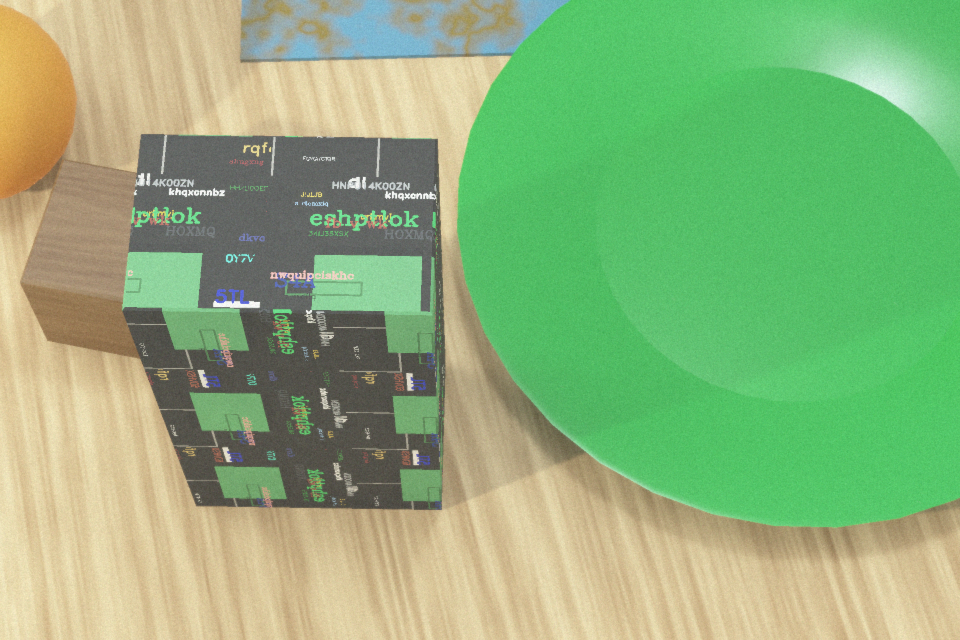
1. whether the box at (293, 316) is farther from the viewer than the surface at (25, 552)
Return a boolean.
False
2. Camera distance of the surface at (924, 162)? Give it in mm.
802
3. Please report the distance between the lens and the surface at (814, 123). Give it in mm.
810
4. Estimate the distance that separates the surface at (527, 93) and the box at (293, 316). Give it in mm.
245
